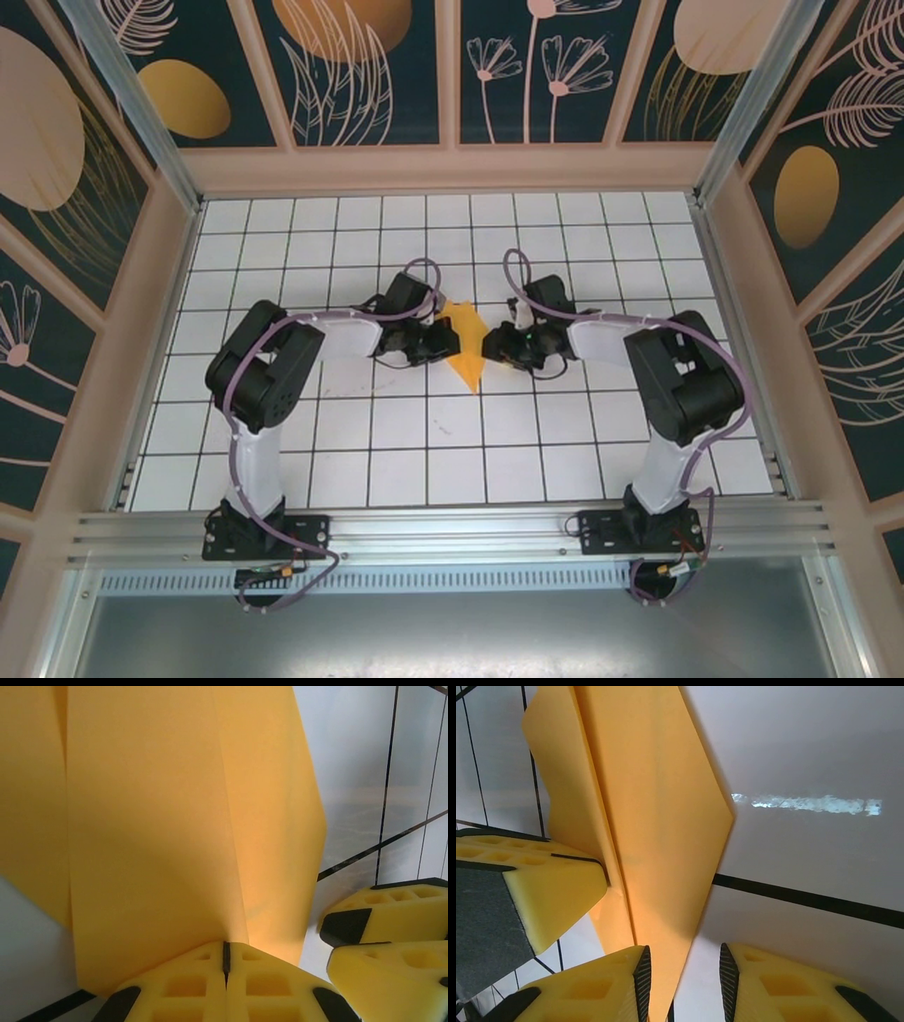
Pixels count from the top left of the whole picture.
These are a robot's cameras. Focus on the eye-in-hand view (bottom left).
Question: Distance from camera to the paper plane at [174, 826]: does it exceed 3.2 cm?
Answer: Yes.

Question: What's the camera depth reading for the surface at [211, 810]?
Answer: 8.0 cm.

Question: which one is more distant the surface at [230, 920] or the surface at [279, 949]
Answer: The surface at [279, 949].

